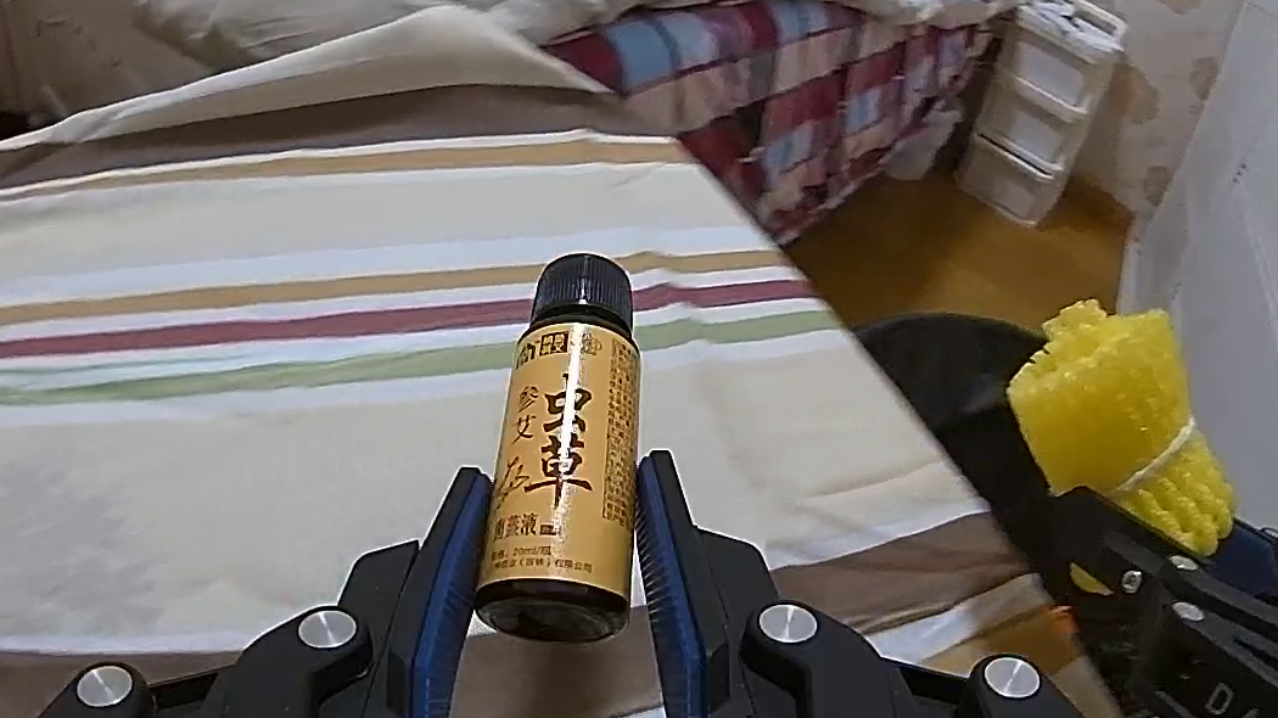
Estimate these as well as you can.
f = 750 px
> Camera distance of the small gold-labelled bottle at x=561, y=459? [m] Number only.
0.112
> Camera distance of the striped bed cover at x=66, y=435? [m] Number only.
0.201
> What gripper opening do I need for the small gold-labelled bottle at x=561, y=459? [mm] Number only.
22
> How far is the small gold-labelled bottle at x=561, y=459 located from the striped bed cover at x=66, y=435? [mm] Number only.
182
